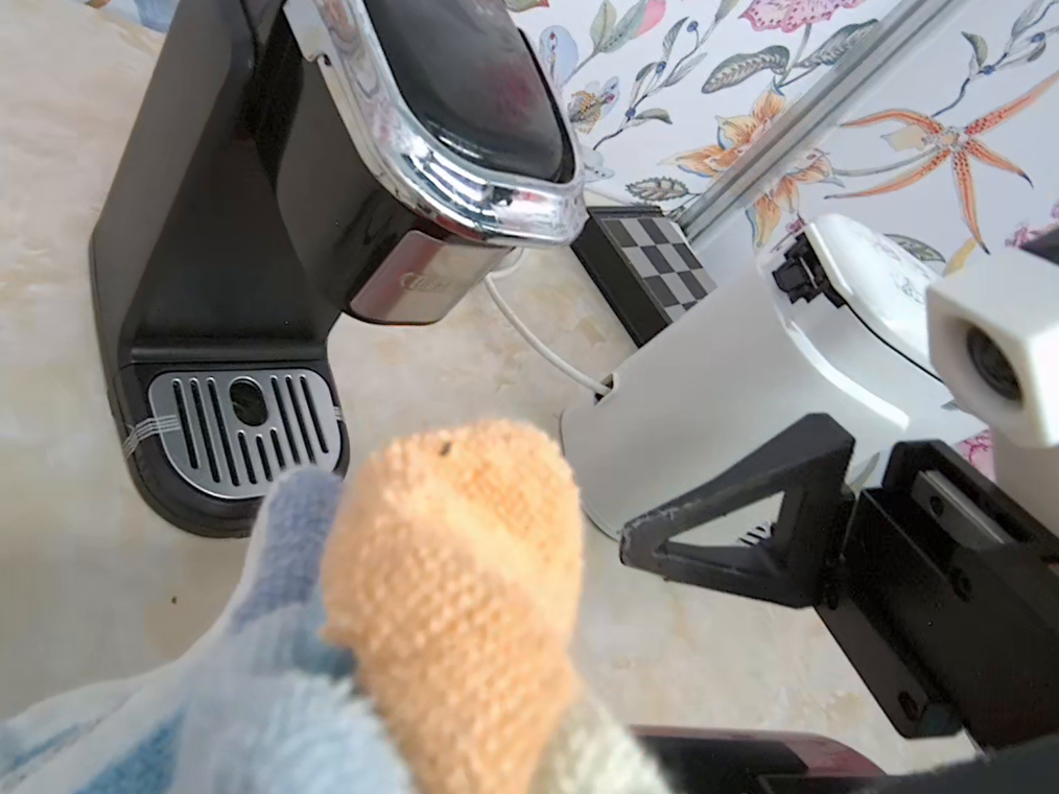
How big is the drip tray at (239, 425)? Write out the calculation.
Physical span ≈ 10.8 cm
Opposite edges: (128, 435), (339, 432)
Span in pixels = √((339 − 128)² + (435 − 432)²) = 211 px
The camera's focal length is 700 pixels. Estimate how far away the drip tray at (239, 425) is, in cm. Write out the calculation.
Depth = focal length × physical span / span in pixels = 700 × 10.8 / 211 = 35.8 cm
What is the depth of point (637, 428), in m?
0.48
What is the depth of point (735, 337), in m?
0.43
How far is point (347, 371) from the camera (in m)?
0.46
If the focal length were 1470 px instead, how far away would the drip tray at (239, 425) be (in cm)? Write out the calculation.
Depth = focal length × physical span / span in pixels = 1470 × 10.8 / 211 = 75.2 cm
